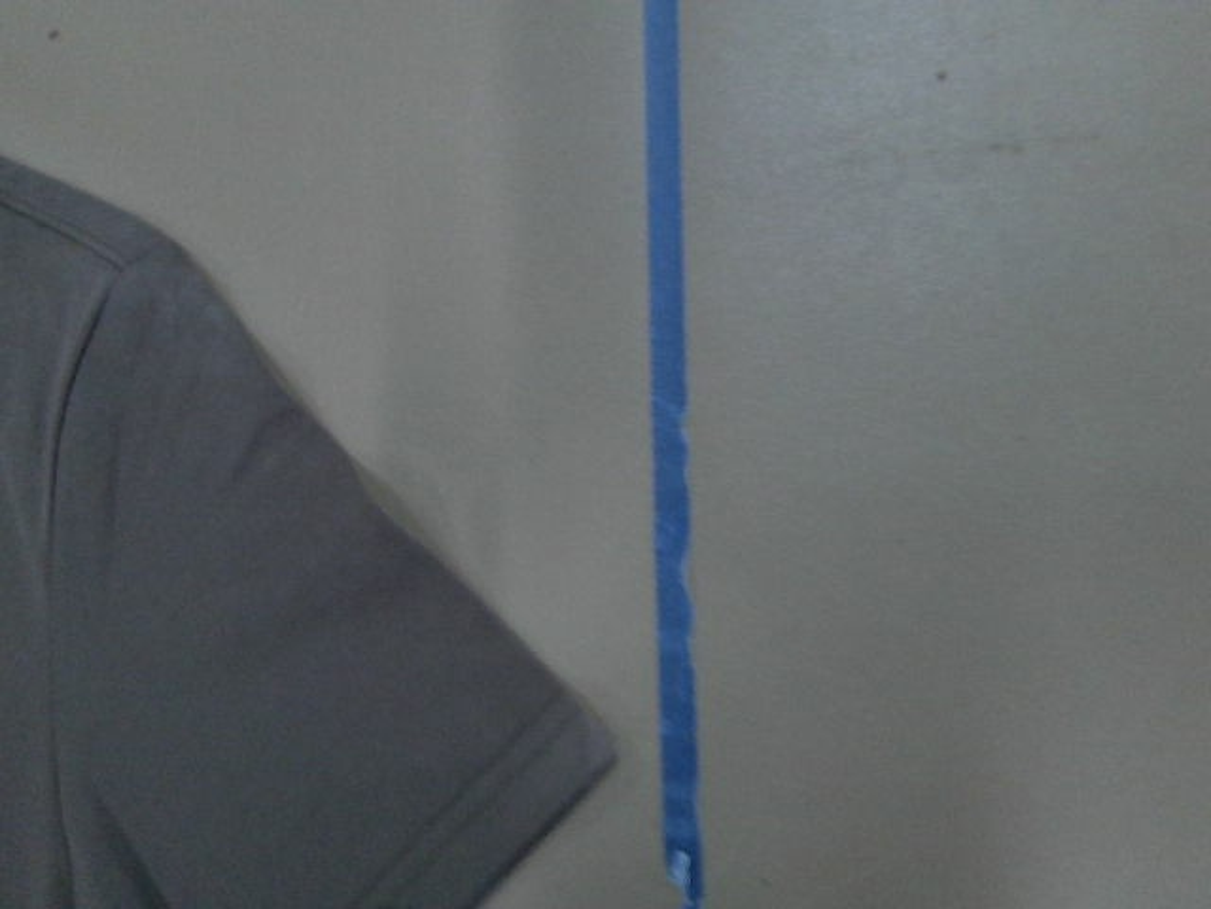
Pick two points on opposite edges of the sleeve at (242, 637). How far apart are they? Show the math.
True span ≈ 12.4 cm
Opposite edges: (88, 775), (382, 513)
Span in the image = sqrt((382 - 88)^2 + (775 - 513)^2) = 394 px
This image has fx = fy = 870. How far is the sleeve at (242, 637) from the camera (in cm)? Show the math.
Depth = focal length * true span / span in the image = 870 * 12.4 / 394 = 27.4 cm
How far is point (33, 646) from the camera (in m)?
0.28
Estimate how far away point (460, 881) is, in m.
0.24
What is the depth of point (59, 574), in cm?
28.0
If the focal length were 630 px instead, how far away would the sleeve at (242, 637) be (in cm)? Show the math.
Depth = focal length * true span / span in the image = 630 * 12.4 / 394 = 19.8 cm
